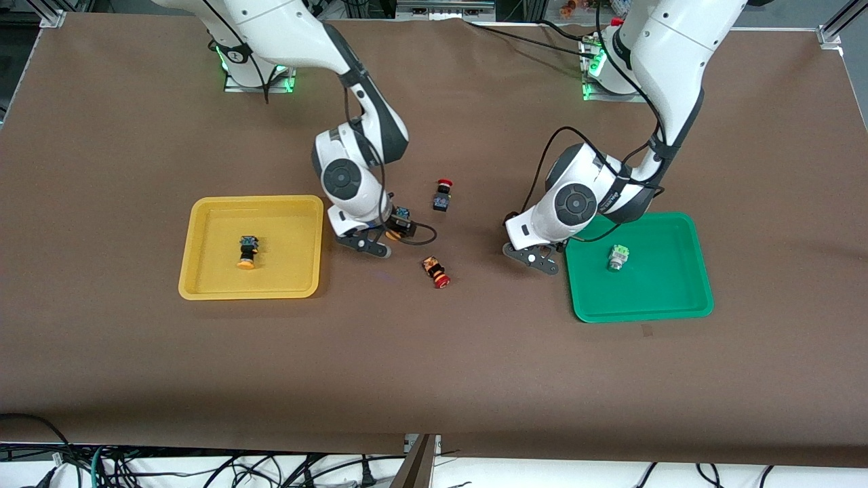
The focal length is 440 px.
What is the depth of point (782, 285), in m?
1.07
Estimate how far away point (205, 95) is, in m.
1.25
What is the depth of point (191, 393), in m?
0.99
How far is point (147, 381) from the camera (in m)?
1.00
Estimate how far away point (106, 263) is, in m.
1.09
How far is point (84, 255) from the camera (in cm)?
109.9
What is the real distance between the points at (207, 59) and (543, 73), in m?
0.97
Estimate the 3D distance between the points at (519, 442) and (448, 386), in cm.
19.1
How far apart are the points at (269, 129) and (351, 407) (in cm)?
76.3
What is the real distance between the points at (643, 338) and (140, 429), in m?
1.15
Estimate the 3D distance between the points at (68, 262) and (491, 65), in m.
1.21
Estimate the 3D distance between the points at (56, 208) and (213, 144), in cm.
41.9
